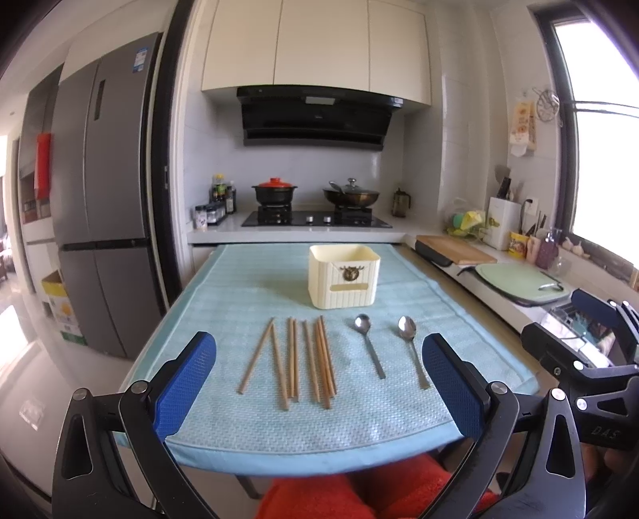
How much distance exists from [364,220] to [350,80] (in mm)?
784

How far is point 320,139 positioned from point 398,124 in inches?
23.32

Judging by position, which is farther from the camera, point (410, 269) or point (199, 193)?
point (199, 193)

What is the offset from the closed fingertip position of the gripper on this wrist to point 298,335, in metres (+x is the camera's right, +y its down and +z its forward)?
(-0.039, 0.113, 0.366)

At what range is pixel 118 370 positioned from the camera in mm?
1069

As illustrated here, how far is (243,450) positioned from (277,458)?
0.152 feet

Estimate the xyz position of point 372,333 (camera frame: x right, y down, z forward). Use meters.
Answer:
(0.118, 0.150, 0.509)

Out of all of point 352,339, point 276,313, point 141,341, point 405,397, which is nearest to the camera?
point 405,397

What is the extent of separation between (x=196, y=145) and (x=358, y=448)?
1.318m

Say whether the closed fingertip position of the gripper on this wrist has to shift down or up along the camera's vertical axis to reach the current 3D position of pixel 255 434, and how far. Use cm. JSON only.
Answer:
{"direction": "down", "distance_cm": 19.9}

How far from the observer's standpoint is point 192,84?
812mm

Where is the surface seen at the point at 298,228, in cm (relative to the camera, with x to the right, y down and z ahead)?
(-8.8, -16.6, 112.4)

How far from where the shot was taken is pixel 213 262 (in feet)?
2.803

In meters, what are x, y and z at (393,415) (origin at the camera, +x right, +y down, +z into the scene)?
(0.113, 0.225, 0.307)

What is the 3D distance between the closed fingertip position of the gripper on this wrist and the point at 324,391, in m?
0.278

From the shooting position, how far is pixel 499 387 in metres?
0.062

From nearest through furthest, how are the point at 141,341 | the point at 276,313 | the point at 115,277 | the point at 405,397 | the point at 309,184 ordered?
the point at 405,397
the point at 276,313
the point at 115,277
the point at 141,341
the point at 309,184

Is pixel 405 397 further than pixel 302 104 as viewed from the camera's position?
No

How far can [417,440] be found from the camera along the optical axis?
0.267m

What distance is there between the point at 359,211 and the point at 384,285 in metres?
0.687

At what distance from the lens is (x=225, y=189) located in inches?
54.30

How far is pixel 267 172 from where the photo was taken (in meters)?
1.493

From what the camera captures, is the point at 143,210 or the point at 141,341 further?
the point at 141,341

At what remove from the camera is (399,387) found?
0.366 meters

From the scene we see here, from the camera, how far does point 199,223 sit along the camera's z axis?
1059mm

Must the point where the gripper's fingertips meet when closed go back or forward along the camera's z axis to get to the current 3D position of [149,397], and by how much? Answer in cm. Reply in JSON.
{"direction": "back", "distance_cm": 7.1}

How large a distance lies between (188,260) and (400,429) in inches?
42.00
